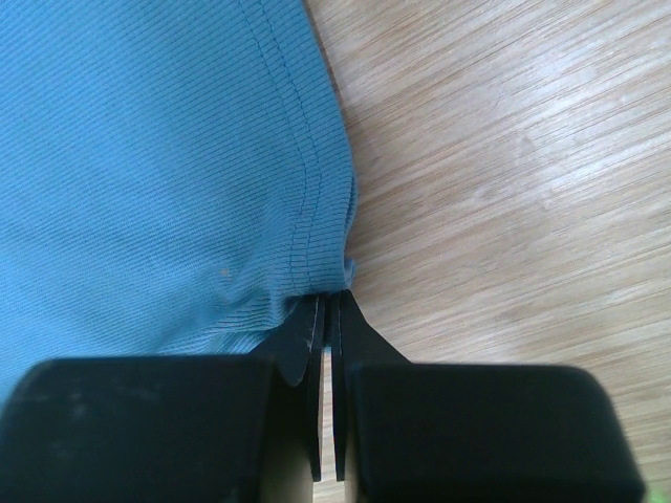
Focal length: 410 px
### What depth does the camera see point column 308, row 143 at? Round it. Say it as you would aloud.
Five inches

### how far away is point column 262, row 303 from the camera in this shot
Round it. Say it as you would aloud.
Six inches

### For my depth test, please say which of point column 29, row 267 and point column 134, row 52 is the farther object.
Point column 29, row 267

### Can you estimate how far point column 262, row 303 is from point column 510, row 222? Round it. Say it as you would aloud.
Four inches

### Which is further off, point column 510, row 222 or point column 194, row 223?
Point column 194, row 223

